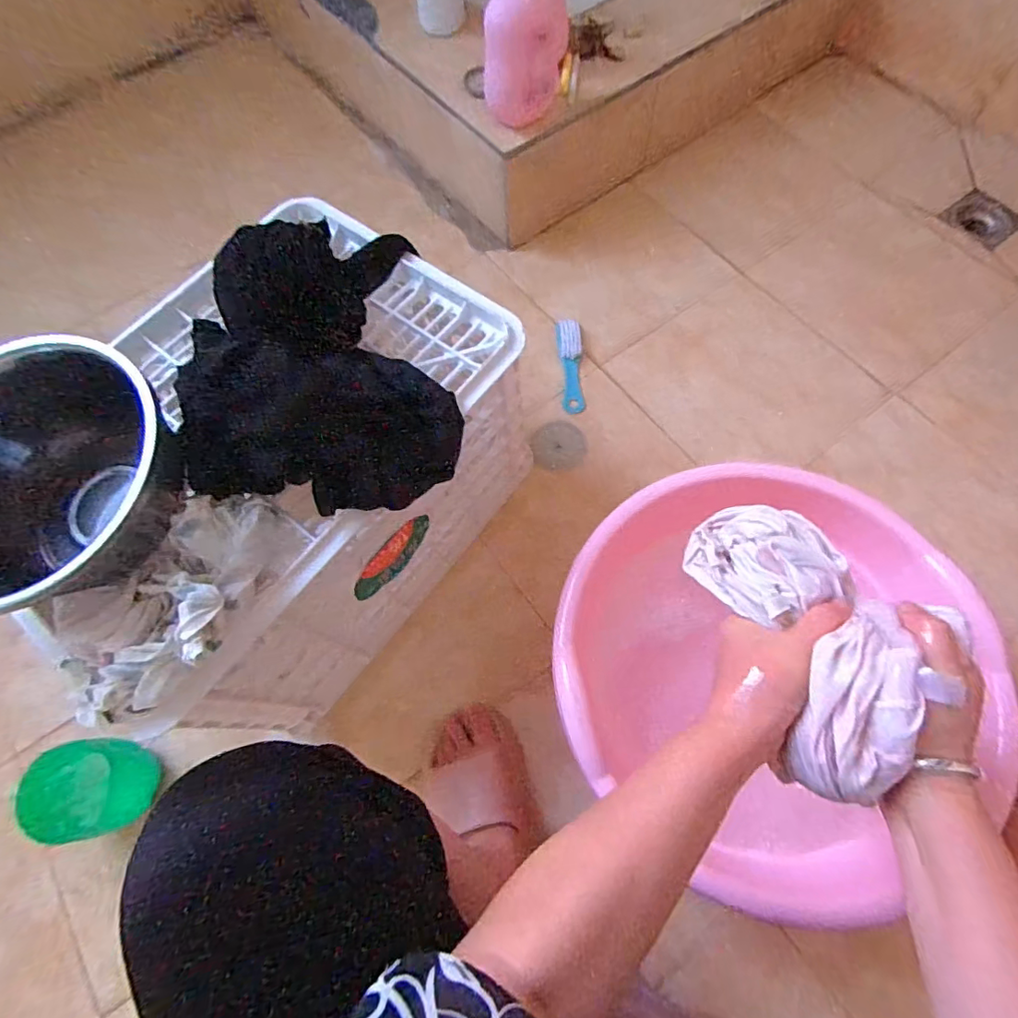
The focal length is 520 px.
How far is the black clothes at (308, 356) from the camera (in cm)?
46.1
